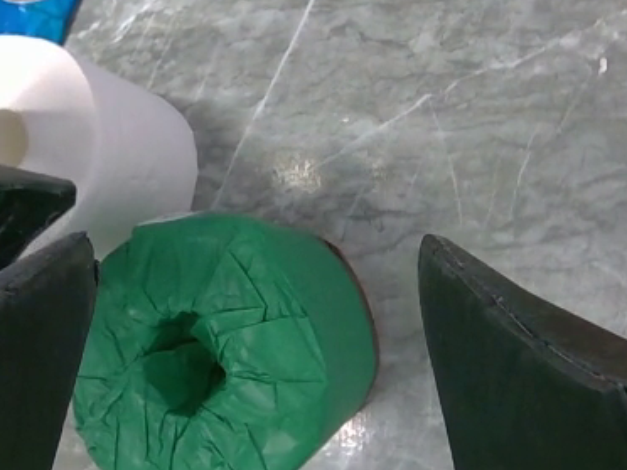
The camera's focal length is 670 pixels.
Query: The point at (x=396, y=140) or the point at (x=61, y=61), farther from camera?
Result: The point at (x=396, y=140)
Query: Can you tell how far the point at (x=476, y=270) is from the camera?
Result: 12.0 centimeters
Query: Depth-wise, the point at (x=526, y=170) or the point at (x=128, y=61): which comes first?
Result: The point at (x=526, y=170)
